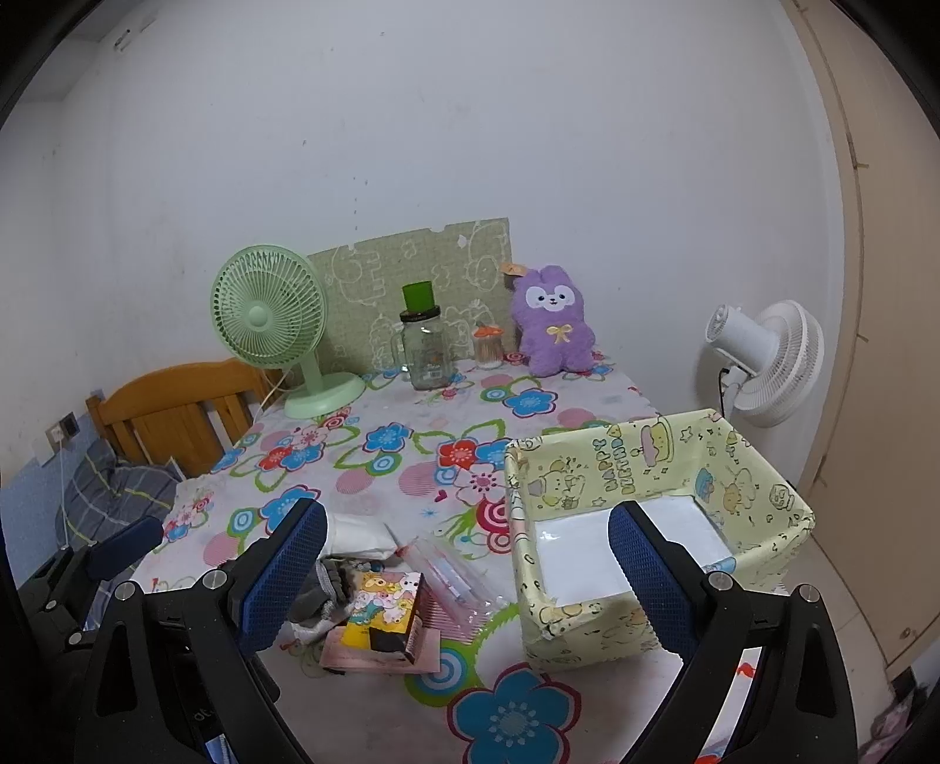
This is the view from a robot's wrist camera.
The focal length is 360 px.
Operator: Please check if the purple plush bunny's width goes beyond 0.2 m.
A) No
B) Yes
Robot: A) No
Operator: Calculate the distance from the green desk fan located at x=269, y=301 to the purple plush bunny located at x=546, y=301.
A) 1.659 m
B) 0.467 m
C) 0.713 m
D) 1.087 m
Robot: B) 0.467 m
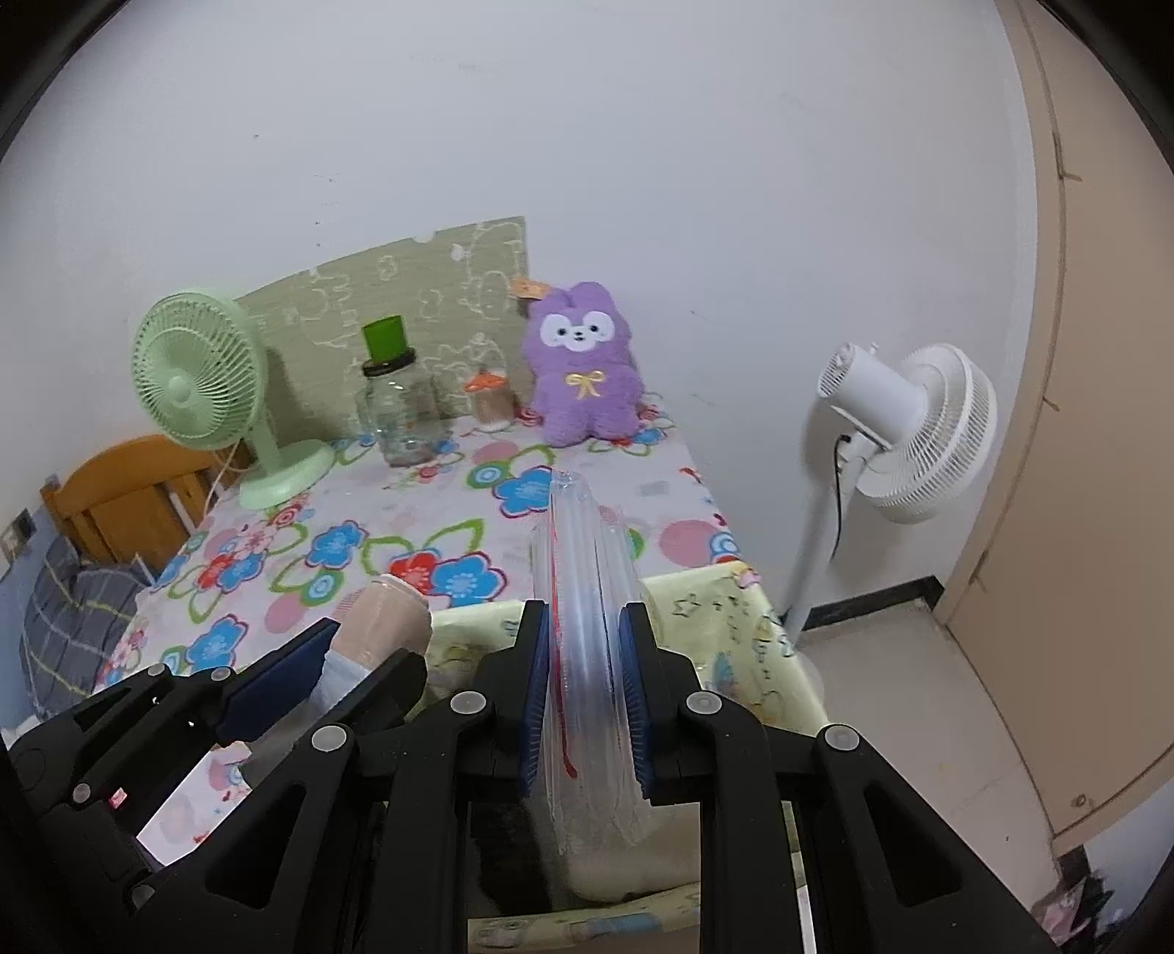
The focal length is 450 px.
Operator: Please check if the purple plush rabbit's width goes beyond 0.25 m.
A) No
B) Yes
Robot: A) No
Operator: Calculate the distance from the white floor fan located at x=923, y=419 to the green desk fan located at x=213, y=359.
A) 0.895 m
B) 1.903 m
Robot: A) 0.895 m
